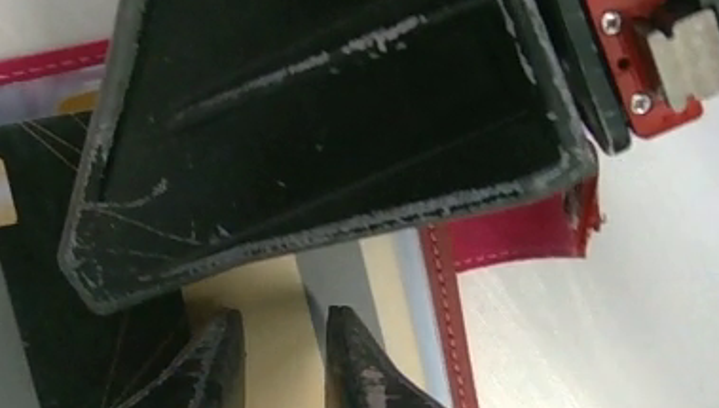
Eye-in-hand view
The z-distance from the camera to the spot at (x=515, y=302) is 18.6 cm.
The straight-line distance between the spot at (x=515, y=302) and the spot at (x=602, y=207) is 3.1 cm.
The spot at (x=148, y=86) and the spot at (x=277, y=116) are 1.8 cm apart.
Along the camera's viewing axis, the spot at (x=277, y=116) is 10.6 cm out.
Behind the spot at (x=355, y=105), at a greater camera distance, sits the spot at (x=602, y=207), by 9.0 cm.
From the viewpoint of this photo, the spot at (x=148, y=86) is 10.8 cm away.
